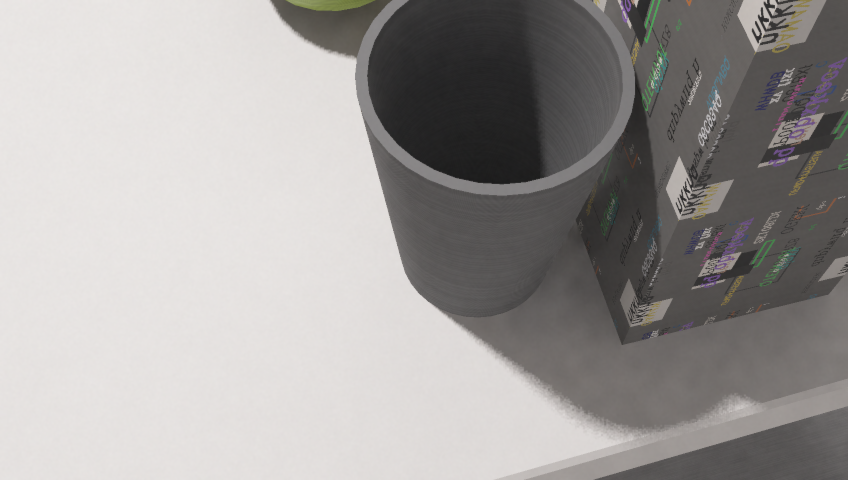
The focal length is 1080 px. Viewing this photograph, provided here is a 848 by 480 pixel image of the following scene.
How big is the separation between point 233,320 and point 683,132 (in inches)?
6.16

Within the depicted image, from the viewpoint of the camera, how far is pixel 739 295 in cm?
32.2

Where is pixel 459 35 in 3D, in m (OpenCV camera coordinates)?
(0.010, -0.056, 0.297)

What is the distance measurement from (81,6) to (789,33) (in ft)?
0.905

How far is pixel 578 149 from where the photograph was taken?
0.305 metres

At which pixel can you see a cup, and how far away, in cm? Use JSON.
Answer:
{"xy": [489, 127], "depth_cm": 33.1}

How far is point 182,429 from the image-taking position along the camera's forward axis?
321 mm

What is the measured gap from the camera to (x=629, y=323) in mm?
321

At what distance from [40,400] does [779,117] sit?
22.5 cm

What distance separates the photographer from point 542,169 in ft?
1.089

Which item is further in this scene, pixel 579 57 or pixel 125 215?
pixel 125 215

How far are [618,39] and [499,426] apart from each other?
0.120 metres

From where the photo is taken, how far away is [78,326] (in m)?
0.336

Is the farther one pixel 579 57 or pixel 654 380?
pixel 654 380

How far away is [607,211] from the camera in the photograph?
31.8 centimetres

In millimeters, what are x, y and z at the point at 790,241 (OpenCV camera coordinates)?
(99, 0, 294)

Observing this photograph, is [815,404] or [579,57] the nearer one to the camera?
[579,57]

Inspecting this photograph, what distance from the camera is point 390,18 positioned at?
275 millimetres
